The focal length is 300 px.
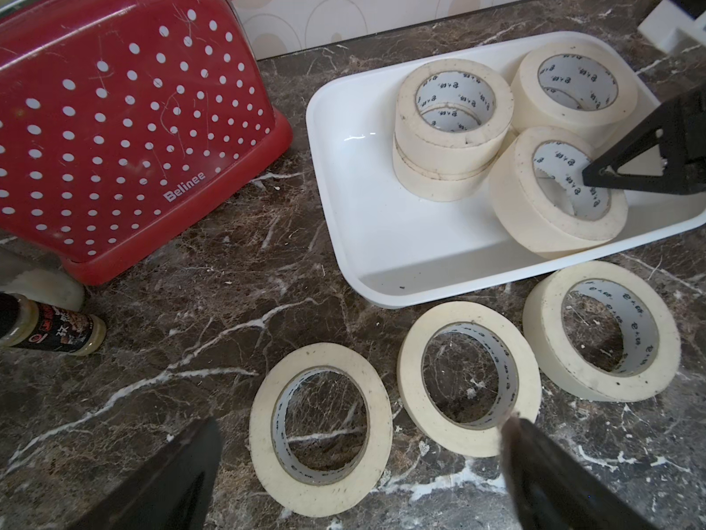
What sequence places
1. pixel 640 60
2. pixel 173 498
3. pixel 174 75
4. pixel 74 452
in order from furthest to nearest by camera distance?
pixel 640 60
pixel 74 452
pixel 174 75
pixel 173 498

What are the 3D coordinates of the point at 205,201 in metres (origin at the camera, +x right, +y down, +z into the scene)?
(-0.161, -0.065, 0.330)

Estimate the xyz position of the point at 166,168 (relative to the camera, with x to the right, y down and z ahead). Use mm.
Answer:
(-174, -85, 282)

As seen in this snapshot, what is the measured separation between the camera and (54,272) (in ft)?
1.009

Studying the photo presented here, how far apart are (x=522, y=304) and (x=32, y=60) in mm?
418

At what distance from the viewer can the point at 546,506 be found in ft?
0.249

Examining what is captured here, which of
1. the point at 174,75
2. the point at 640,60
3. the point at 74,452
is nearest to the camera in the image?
the point at 174,75

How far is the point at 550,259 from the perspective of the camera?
274mm

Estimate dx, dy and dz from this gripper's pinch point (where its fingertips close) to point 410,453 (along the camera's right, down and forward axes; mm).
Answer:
(48, 104, 164)

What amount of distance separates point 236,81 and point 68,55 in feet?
0.380

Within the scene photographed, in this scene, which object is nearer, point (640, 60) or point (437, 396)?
point (437, 396)

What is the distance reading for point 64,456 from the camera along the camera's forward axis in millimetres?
275

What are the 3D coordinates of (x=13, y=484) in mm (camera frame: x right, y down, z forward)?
(-299, 181, 269)

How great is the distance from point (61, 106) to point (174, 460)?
0.825 feet

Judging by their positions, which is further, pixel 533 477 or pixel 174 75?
pixel 174 75

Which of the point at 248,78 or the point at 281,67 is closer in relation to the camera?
the point at 248,78

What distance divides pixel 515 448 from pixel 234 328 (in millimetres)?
278

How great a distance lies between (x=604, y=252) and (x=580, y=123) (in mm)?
125

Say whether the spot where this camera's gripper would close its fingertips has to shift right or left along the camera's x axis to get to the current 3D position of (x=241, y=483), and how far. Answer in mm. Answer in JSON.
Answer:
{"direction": "left", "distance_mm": 98}

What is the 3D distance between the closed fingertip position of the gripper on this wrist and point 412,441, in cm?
19.9

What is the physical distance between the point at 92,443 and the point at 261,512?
16.9 centimetres

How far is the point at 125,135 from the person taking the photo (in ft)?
0.795

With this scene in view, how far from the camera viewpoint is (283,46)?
0.478m

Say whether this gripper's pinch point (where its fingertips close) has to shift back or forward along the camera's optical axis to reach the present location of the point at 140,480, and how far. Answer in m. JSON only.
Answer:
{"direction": "back", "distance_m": 0.026}

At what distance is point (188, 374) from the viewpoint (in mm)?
294

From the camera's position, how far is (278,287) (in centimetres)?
32.0

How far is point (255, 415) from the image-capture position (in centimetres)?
24.3
